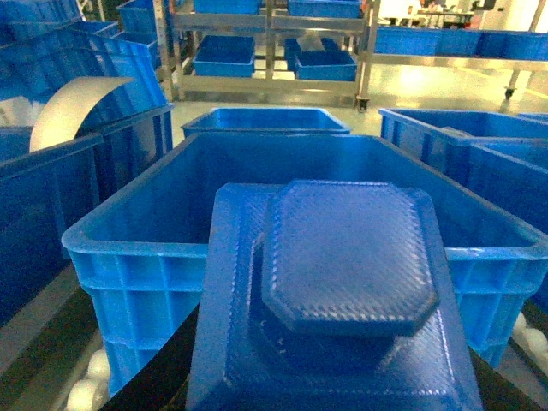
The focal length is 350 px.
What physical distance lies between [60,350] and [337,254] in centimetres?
40.0

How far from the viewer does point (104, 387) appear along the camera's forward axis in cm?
31.4

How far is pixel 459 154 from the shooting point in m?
0.60

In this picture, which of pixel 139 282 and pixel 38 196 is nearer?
pixel 139 282

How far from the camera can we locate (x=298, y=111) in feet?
3.31

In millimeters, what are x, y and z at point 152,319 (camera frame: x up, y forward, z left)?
(-68, 223, 84)

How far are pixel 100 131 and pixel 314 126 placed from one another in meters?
0.60

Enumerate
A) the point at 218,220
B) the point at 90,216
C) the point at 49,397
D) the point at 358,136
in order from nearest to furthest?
the point at 218,220 → the point at 90,216 → the point at 49,397 → the point at 358,136

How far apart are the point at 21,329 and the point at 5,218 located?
0.12 meters

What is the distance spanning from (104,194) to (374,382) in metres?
0.63

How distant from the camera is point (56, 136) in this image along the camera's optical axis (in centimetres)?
50.9

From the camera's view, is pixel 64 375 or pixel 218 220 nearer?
pixel 218 220

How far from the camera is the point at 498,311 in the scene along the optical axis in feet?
0.77

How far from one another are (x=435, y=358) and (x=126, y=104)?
770 millimetres

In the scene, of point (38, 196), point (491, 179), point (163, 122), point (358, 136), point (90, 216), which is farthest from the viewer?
point (163, 122)

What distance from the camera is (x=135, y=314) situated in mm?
219

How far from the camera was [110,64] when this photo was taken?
689mm

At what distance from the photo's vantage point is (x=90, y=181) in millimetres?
543

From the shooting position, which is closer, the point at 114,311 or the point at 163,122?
the point at 114,311

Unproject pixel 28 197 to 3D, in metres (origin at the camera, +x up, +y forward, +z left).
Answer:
(0.020, 0.399, 0.294)

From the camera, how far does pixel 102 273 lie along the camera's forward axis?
211mm

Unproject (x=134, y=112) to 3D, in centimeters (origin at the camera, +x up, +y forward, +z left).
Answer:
(21.6, 72.9, 31.4)

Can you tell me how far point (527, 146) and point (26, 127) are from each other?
0.83 meters
